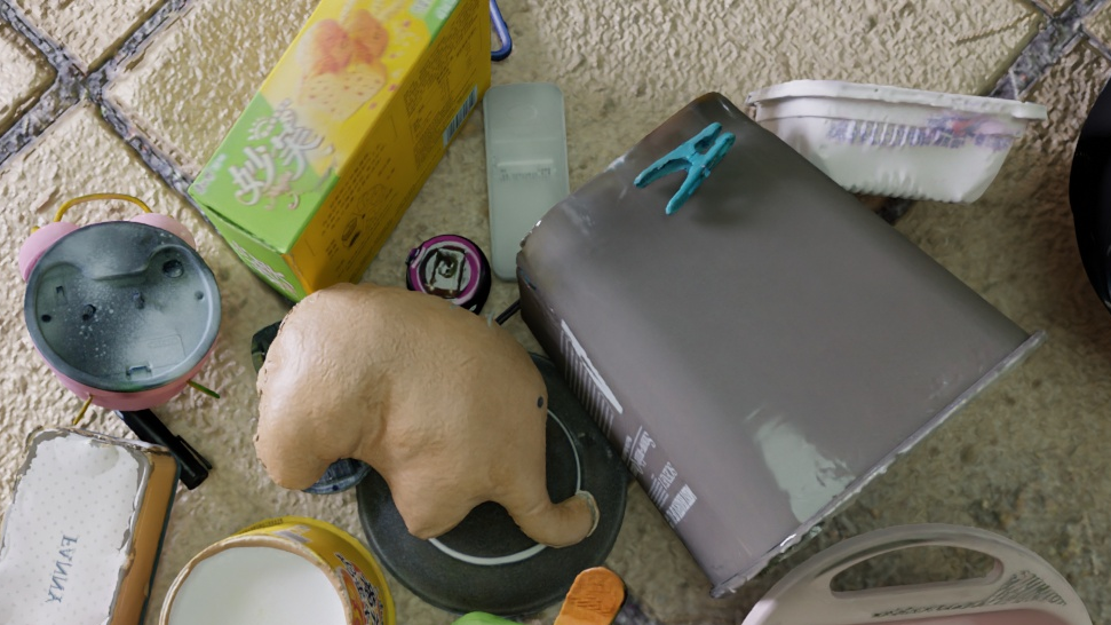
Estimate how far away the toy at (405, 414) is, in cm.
63.1
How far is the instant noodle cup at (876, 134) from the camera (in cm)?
63.9
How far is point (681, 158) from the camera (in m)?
0.54
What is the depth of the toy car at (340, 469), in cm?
68.3
